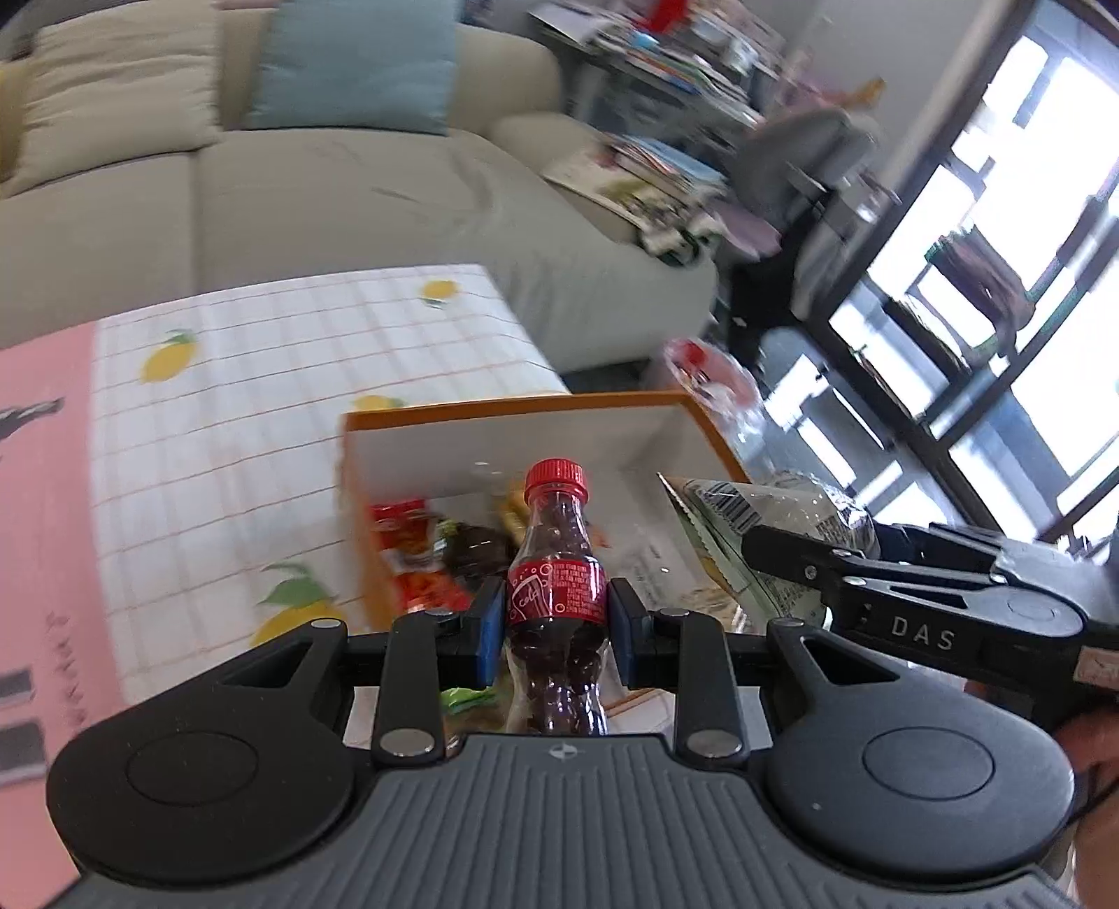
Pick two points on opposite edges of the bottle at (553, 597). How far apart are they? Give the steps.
Actual span: about 2.5 cm
Edges: (509, 597), (605, 597)
Span in pixels = 605 - 509 = 96 px
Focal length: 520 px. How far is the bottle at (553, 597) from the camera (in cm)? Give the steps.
Distance from the camera = focal length * actual span / span in pixels = 520 * 2.5 / 96 = 13.5 cm
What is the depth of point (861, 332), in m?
1.882
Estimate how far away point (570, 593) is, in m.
0.130
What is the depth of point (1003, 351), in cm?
141.6
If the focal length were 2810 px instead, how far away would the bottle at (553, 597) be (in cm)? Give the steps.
Distance from the camera = focal length * actual span / span in pixels = 2810 * 2.5 / 96 = 73.2 cm
